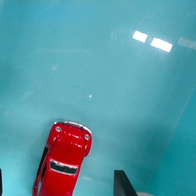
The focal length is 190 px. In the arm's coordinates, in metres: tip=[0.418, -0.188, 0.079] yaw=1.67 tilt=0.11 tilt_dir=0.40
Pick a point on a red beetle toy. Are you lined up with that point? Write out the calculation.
Red beetle toy: pixel (62, 164)
Going straight down, the gripper lands at: (60, 157)
Offset right in the picture: about 0.002 m
Offset up in the picture: about -0.006 m
Picture right, in the arm's axes = (cos(yaw), sin(yaw)) = (cos(1.67), sin(1.67)) = (-0.099, 0.995)
Picture up, in the arm's axes = (-sin(yaw), cos(yaw)) = (-0.995, -0.099)
Move = offset right * picture right + offset up * picture up = 0.002 * (-0.099, 0.995) + (-0.006) * (-0.995, -0.099) = (0.006, 0.003) m
Target = tip + move = (0.418, -0.188) + (0.006, 0.003) = (0.424, -0.185) m
Length of the move = sqrt(0.006^2 + 0.003^2) = 0.007 m
Lined up (within 0.02 m)? 0.007 < 0.02, so yes
